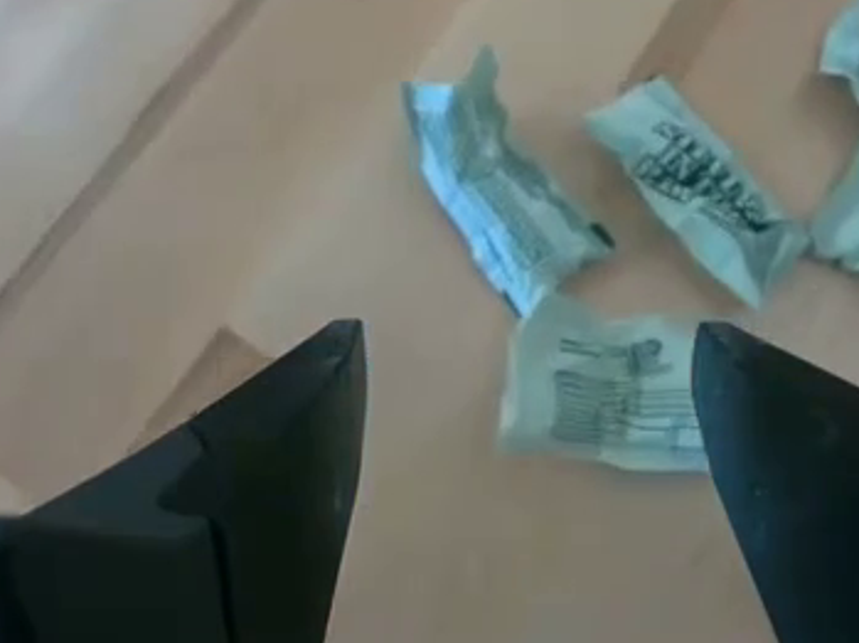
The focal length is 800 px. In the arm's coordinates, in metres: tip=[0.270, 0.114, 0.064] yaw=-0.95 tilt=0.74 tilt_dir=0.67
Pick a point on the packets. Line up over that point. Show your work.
Packets: pixel (601, 390)
Going straight down, the gripper lands at: (524, 414)
Gap right in the picture ≈ 0.016 m
Gap up in the picture ≈ 0.006 m
Picture right, in the arm's axes = (cos(yaw), sin(yaw)) = (cos(-0.95), sin(-0.95)) = (0.582, -0.813)
Picture up, in the arm's axes = (-sin(yaw), cos(yaw)) = (0.813, 0.582)
Move = gap right × picture right + gap up × picture up = 0.016 × (0.582, -0.813) + 0.006 × (0.813, 0.582) = (0.014, -0.010) m
Goal = tip + move = (0.270, 0.114) + (0.014, -0.010) = (0.284, 0.104) m
Length of the move = √(0.014² + (-0.010)²) = 0.017 m
Lined up before moving (within 0.02 m)? 0.017 < 0.02, so yes
